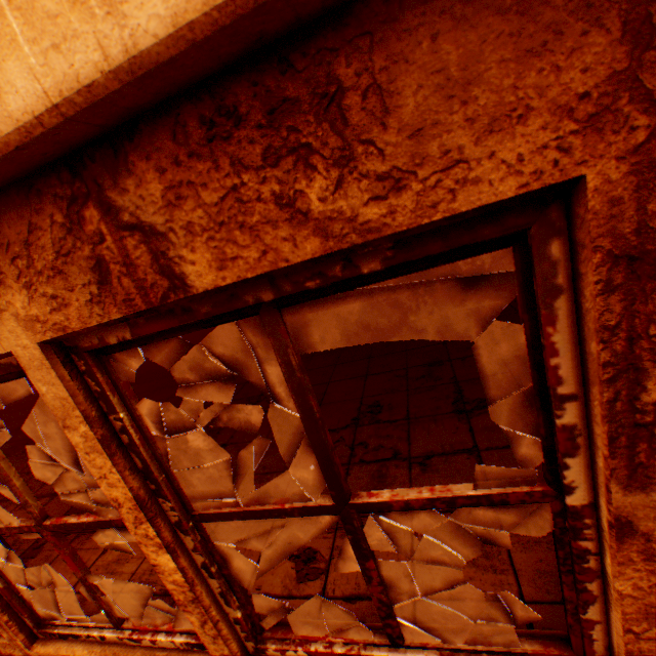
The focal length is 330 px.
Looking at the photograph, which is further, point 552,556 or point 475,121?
point 552,556

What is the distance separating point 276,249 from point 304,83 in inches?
11.9

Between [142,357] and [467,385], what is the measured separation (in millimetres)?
10237

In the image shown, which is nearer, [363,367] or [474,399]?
[474,399]

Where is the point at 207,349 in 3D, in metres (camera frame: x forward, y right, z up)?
(8.85, -3.25, -0.57)

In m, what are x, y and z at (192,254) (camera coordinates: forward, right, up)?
(0.75, -0.31, 0.17)

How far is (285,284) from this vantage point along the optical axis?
79 cm

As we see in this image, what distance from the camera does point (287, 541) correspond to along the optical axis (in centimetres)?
246

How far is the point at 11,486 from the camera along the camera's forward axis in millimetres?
1404

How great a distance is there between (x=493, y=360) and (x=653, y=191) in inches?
145

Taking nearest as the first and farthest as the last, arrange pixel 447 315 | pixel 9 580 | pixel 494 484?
1. pixel 494 484
2. pixel 9 580
3. pixel 447 315

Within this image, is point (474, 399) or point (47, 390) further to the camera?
point (474, 399)

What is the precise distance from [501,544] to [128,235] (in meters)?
2.45

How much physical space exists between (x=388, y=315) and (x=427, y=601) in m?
5.22

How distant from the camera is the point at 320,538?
7.85 ft

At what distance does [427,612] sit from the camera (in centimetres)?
177

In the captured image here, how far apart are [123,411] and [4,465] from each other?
2.64 feet

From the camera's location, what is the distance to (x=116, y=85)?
21.5 inches

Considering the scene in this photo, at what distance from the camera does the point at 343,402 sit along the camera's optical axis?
4.06 metres

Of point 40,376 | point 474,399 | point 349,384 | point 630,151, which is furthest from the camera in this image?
point 349,384

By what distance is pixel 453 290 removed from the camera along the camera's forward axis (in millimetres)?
6844

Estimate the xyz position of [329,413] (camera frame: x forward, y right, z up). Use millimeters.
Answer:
(3928, 18, -1025)

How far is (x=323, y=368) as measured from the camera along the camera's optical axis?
522cm
